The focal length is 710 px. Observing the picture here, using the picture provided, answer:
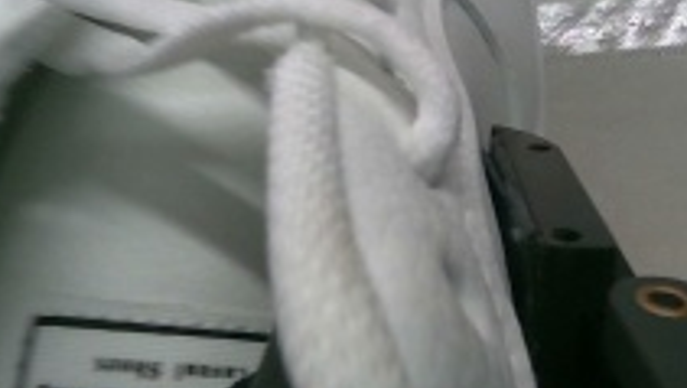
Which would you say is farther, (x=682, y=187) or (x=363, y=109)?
(x=682, y=187)

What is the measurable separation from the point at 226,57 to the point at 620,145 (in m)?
0.14

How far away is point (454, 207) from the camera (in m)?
0.08

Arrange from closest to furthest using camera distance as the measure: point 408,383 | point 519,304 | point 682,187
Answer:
point 408,383
point 519,304
point 682,187

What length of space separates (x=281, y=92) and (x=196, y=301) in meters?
0.03

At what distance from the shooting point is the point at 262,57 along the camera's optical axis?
8.6 cm

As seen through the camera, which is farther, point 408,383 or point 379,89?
point 379,89

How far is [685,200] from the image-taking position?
0.18m

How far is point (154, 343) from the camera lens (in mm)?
92

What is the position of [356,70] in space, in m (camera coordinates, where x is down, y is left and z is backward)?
(-0.014, -0.002, -0.081)

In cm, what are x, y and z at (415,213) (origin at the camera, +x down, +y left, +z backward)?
(0.2, -0.7, -6.8)

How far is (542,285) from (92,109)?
6.1cm

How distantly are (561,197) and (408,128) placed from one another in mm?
22

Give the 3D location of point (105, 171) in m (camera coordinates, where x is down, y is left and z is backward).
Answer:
(-0.003, 0.031, -0.095)

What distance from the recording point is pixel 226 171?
9.3 centimetres

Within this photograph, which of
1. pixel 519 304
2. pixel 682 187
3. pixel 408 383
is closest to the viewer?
pixel 408 383

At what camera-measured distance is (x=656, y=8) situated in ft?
0.70

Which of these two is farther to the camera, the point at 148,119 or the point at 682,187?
the point at 682,187

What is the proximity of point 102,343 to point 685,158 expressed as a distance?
155mm

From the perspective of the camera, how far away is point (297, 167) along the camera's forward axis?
68mm

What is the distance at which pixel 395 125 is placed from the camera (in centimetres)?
7.8

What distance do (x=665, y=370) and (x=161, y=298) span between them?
60 mm

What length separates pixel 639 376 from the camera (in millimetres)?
63
